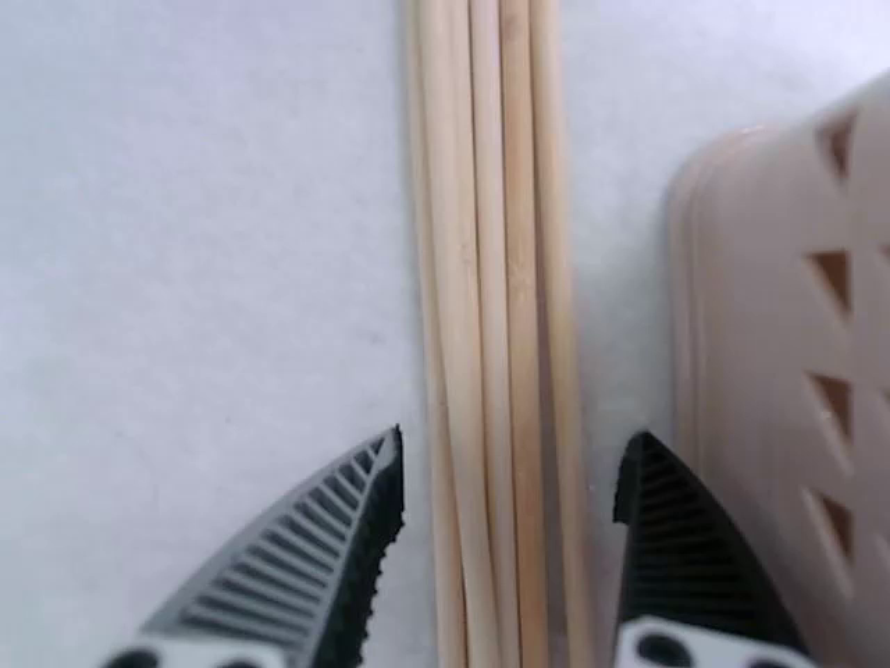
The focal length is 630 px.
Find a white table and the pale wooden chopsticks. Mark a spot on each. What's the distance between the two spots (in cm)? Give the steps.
White table: pixel (180, 209), depth ~ 13.4 cm
Pale wooden chopsticks: pixel (487, 209), depth ~ 12.9 cm
Difference across the image ~ 6.5 cm
Depth difference = 13.4 - 12.9 = 0.5 cm
Total distance = sqrt(difference across the image**2 + depth difference**2) = sqrt(6.5**2 + 0.5**2) = 6.5 cm
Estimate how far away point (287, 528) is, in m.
0.10
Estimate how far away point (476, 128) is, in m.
0.13
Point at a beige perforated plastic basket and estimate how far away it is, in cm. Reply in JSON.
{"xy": [780, 347], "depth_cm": 9.7}
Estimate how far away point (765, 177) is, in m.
0.10
